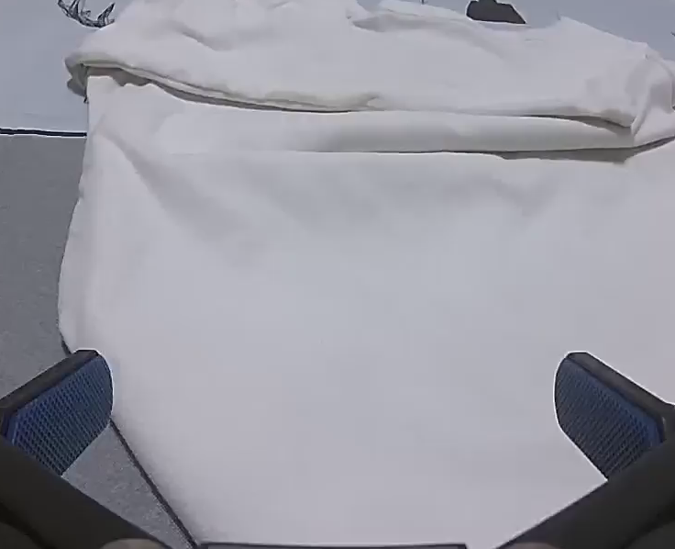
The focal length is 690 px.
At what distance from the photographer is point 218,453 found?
26.8cm

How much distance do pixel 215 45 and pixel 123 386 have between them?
306mm

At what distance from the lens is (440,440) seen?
279 millimetres

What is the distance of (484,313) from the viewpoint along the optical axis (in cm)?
32.8

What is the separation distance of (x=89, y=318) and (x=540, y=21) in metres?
0.48

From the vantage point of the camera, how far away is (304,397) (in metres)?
0.29

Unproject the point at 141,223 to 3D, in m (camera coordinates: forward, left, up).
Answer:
(0.357, 0.105, 0.026)

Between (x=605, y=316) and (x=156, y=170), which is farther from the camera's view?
(x=156, y=170)

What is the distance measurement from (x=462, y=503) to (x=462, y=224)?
165 mm

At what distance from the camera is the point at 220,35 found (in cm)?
50.5

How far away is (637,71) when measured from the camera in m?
0.48

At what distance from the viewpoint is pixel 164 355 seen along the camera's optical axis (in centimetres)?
30.0

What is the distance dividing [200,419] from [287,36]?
0.34m

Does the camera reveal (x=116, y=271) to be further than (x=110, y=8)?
No

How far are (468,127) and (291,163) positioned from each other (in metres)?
0.12

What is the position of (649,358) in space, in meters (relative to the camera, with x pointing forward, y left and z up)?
(0.311, -0.153, -0.044)

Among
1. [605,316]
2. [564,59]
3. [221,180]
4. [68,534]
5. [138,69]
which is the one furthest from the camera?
[564,59]

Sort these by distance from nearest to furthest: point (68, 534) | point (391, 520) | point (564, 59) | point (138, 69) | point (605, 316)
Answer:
point (68, 534) < point (391, 520) < point (605, 316) < point (138, 69) < point (564, 59)

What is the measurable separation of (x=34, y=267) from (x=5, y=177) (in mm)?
84

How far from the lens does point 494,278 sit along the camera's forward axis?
344 millimetres

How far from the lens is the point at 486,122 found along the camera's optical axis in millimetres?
433

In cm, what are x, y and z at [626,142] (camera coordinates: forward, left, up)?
(43.2, -19.8, 8.6)
